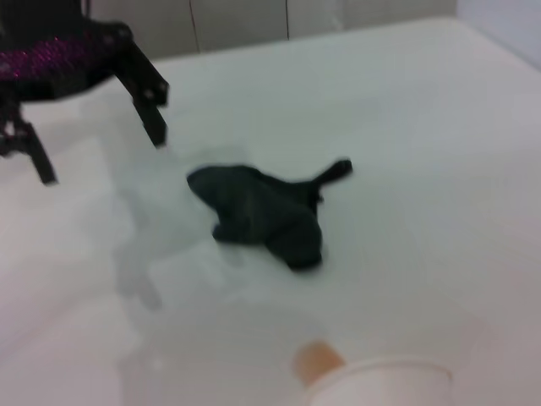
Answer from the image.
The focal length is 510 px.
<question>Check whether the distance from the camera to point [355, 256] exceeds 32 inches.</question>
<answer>No.</answer>
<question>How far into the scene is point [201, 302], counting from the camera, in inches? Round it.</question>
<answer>14 inches from the camera.</answer>
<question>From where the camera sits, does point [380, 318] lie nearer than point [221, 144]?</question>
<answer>Yes.</answer>
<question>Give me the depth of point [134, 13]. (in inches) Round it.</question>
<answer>Depth: 66 inches.</answer>
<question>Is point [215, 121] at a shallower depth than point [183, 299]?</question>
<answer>No.</answer>
